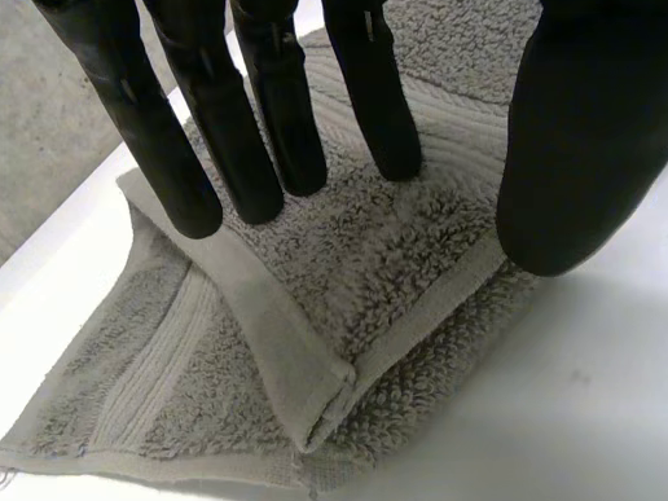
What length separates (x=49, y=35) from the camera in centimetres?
59.7

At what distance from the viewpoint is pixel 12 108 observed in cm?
56.7

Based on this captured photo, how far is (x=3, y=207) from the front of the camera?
55.7 cm

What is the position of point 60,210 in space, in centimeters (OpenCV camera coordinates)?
(-30.5, -4.5, 57.2)

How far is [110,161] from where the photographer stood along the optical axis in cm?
60.0

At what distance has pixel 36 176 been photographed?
0.582 m

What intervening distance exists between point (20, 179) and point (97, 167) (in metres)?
0.087

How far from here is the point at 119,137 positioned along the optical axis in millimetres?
650

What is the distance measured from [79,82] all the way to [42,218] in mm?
172

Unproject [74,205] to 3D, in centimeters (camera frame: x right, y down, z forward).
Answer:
(-27.3, -4.8, 54.0)

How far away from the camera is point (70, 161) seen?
60.9cm

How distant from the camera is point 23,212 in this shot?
57.1cm

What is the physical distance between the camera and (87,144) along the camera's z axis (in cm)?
62.3

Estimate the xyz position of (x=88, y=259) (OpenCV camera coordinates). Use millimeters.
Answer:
(-177, 7, 370)
